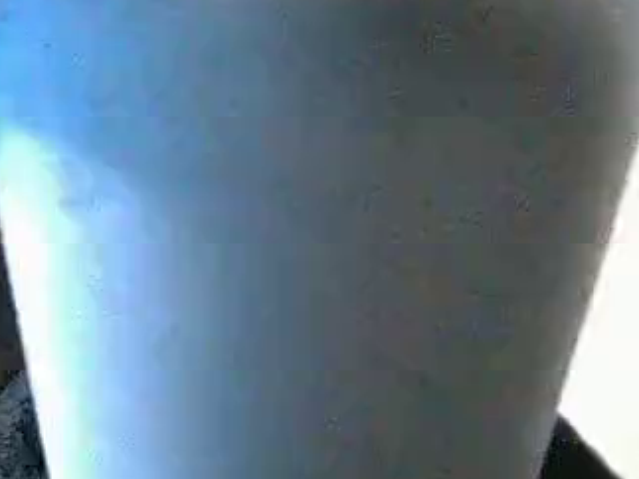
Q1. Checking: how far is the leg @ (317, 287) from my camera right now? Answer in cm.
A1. 4.9

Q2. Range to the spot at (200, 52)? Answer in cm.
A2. 4.3

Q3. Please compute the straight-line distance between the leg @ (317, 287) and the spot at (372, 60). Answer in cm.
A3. 1.4

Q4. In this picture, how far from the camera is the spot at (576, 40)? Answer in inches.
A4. 1.9

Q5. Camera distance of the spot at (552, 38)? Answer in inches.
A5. 1.8

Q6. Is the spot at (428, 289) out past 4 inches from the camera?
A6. No

